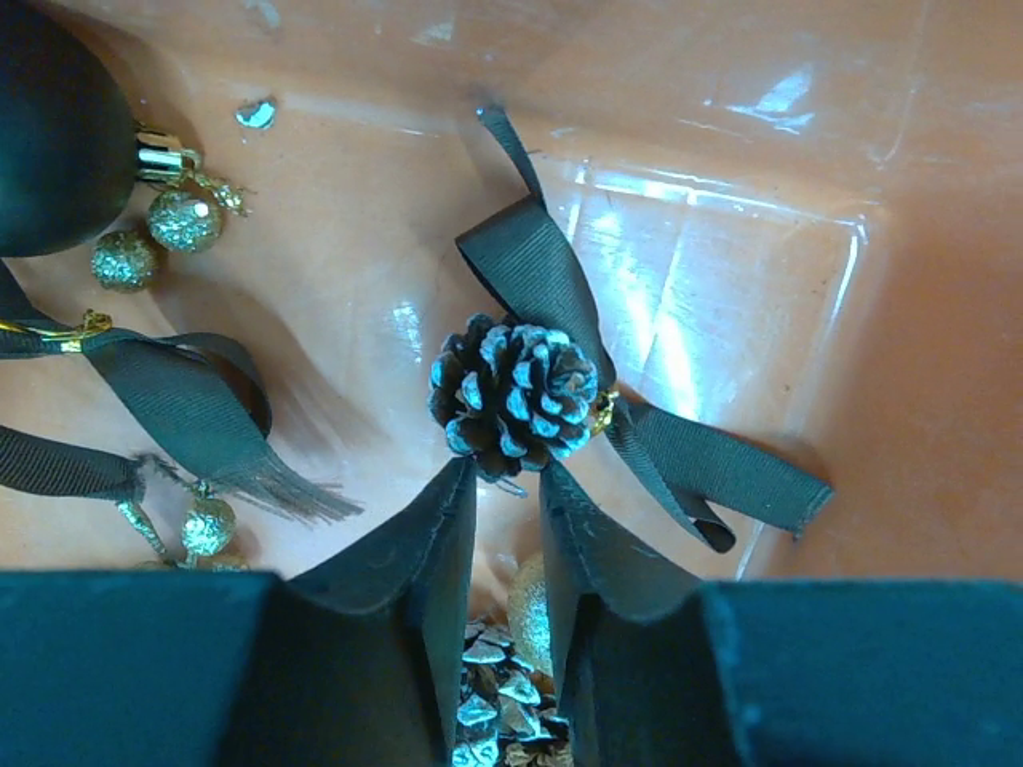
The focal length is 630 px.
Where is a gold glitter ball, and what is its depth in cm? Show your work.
Location: (186, 219)
Endpoints: (185, 190), (185, 251)
Size in the image = 251 - 190 = 61 px
True size: about 1.4 cm
Distance from the camera = focal length * true size / size in the image = 630 * 1.4 / 61 = 14.5 cm
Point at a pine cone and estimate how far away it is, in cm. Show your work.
Location: (513, 395)
Endpoints: (496, 480), (525, 324)
Size in the image = sqrt((525 - 496)^2 + (480 - 324)^2) = 159 px
True size: about 3.6 cm
Distance from the camera = focal length * true size / size in the image = 630 * 3.6 / 159 = 14.3 cm
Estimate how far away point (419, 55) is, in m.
0.142
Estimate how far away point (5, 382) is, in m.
0.172
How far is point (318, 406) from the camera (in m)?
0.173
